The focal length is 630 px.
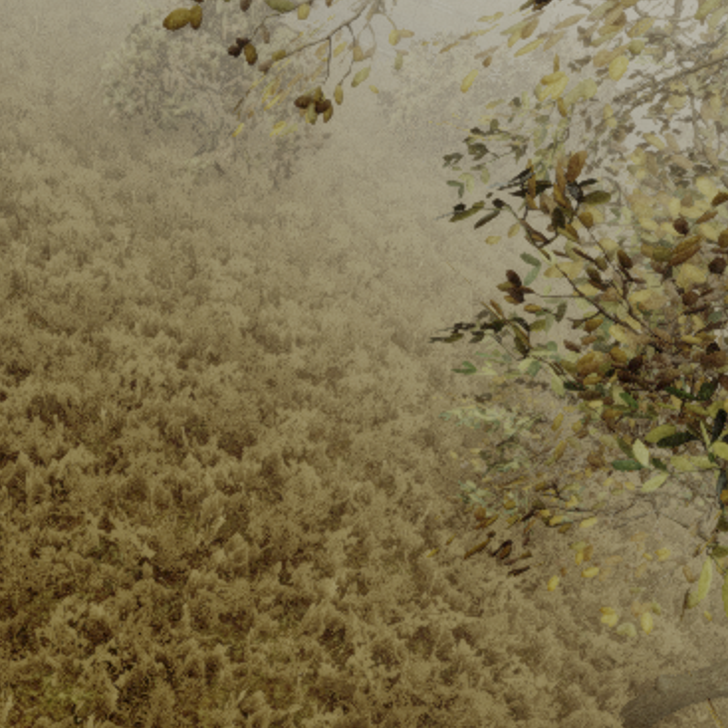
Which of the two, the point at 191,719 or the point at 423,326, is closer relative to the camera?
the point at 191,719

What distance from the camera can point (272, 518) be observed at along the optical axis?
20.1 feet

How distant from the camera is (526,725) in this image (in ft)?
18.4

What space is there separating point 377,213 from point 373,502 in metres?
8.11

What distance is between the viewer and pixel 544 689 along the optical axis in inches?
250

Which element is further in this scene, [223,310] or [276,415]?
[223,310]

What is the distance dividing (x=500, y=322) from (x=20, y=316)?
6634 millimetres

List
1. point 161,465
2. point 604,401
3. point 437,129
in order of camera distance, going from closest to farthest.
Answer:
point 604,401
point 161,465
point 437,129

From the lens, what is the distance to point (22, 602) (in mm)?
5352

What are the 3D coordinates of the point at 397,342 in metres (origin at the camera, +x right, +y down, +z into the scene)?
(0.53, -0.30, 10.47)

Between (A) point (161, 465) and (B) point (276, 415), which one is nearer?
(A) point (161, 465)

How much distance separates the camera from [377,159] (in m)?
15.3

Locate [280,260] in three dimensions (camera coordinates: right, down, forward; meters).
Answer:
(-1.38, -1.63, 10.61)

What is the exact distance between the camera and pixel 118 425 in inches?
286

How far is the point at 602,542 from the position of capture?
23.9 feet

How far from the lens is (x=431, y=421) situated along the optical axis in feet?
28.8

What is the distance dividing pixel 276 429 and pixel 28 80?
906cm

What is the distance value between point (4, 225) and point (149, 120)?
450 cm

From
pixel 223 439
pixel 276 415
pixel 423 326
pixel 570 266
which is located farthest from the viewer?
pixel 423 326

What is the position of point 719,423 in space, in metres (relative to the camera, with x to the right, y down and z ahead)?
(1.03, 0.18, 1.87)

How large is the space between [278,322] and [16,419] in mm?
3996

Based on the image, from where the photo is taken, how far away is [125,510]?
21.0ft

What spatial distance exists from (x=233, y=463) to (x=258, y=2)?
8.44m
